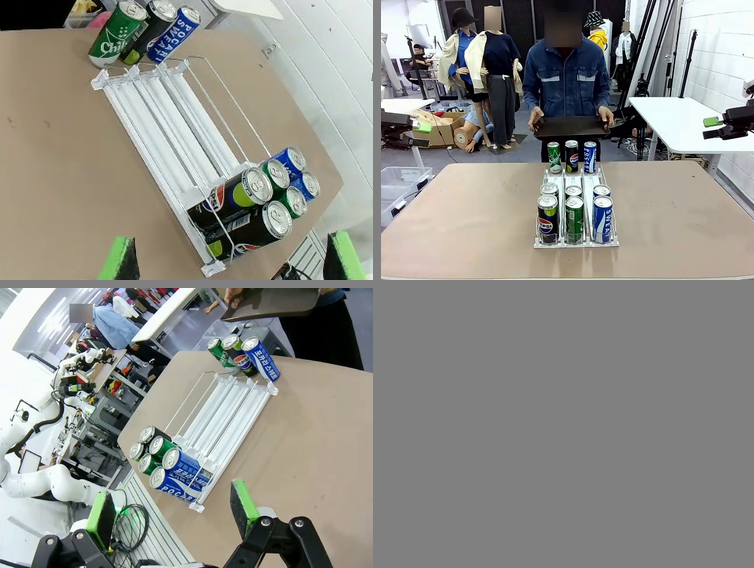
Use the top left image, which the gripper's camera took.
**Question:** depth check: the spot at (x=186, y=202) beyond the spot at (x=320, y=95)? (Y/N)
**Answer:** N.

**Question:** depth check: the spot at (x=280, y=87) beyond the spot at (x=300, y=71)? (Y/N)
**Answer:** N.

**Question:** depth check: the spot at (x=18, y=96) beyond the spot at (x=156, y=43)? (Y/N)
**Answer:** N.

